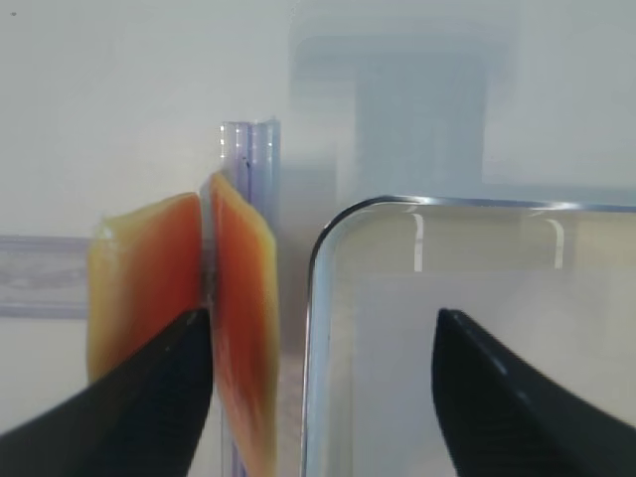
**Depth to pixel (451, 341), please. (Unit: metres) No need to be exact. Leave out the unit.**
0.10

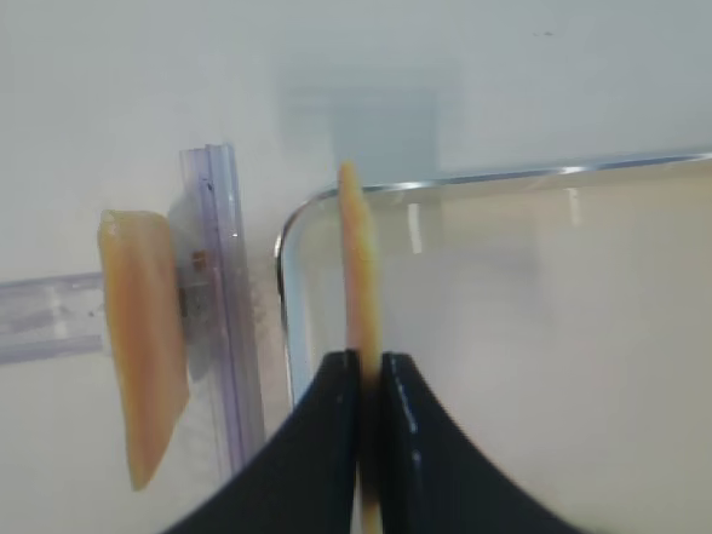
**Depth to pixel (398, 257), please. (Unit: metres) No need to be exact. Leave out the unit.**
0.28

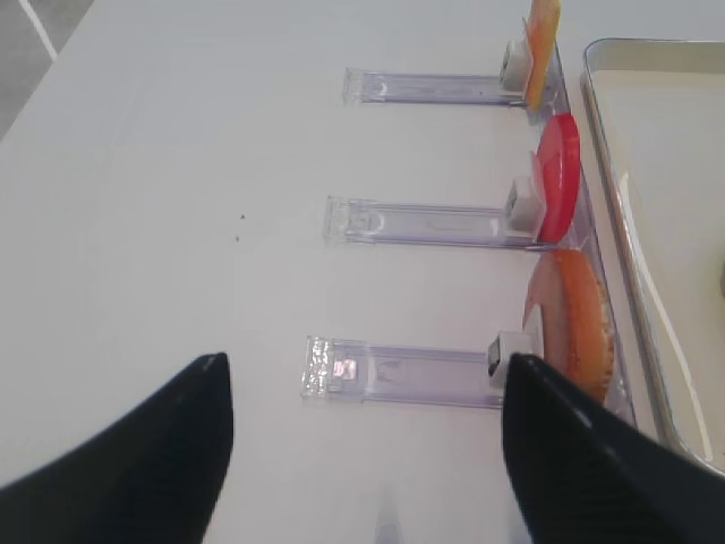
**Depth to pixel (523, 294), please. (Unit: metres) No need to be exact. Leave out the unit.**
0.36

